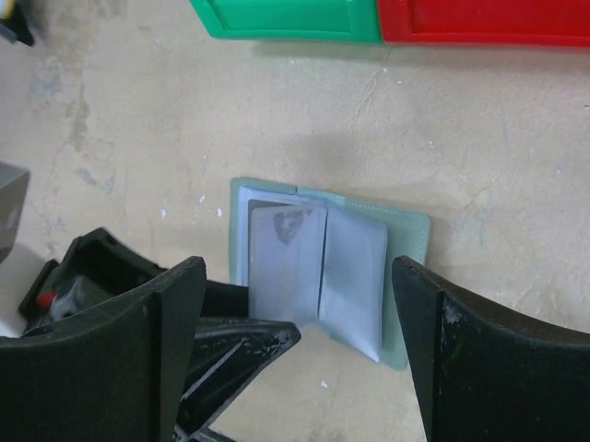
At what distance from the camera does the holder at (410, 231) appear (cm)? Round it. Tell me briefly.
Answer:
It's about 22 centimeters away.
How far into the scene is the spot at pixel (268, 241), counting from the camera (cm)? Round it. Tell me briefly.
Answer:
Its depth is about 25 centimeters.
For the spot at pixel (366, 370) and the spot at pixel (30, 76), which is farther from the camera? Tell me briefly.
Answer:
Looks like the spot at pixel (30, 76).
